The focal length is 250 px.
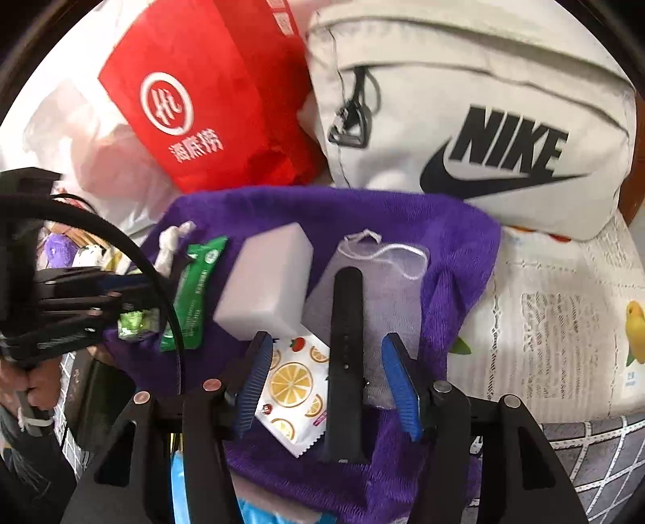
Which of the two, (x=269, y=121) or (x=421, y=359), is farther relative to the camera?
(x=269, y=121)

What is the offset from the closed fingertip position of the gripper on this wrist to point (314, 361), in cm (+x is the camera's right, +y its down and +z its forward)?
(-0.9, 1.7, 1.5)

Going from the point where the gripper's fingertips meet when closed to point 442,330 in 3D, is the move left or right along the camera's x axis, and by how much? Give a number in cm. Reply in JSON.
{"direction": "right", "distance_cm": 5.8}

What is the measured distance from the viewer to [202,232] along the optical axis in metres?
0.27

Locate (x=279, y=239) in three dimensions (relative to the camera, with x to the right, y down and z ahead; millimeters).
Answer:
(-33, -24, 170)

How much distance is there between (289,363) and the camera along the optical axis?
5.77 inches

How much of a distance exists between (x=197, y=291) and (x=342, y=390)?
0.528 feet

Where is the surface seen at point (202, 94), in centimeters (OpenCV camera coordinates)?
(-11.4, -16.5, 16.1)

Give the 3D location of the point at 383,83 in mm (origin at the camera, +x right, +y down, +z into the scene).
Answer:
(39, -131, 130)

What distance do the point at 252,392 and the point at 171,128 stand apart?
285 millimetres

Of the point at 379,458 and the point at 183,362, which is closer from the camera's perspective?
the point at 379,458

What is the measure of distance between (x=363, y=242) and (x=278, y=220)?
0.284ft

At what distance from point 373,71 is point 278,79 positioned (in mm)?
94

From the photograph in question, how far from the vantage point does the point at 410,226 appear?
0.17 meters

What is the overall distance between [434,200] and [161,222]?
0.32m

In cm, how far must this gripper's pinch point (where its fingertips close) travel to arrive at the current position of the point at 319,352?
2.2

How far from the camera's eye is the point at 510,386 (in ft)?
0.37

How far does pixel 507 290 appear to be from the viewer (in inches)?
5.77

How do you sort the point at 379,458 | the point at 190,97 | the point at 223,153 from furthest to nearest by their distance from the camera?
the point at 223,153, the point at 190,97, the point at 379,458

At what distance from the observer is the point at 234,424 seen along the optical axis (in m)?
0.06

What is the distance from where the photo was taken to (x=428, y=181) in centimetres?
15.9

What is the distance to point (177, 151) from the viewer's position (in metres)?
0.24

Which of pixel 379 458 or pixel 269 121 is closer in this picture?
pixel 379 458

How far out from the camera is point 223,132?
0.20m

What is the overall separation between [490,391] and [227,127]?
29.9 cm

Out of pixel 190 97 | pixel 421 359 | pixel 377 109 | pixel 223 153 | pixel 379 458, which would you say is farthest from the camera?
pixel 223 153

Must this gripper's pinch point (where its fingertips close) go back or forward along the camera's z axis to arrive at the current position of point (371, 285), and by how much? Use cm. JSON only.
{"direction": "forward", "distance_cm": 3.7}
